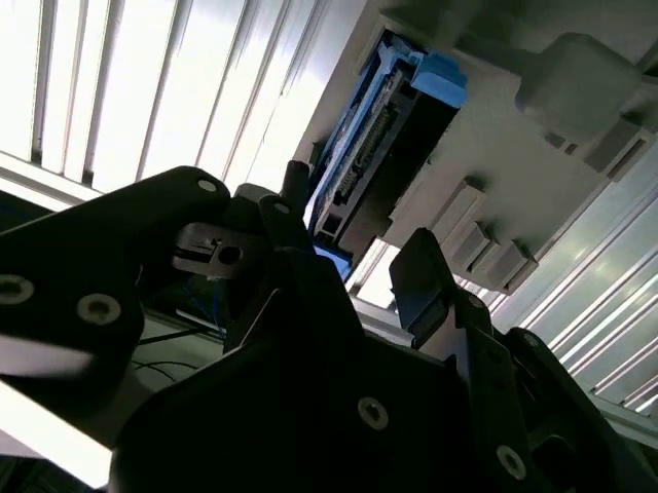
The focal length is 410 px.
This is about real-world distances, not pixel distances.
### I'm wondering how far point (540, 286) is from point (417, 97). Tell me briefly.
Estimated: 282 mm.

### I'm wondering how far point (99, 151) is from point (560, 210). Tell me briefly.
Estimated: 356 mm.

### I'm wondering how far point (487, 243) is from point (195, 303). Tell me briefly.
Estimated: 1208 mm.

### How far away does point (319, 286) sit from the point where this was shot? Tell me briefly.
Depth: 87 mm.

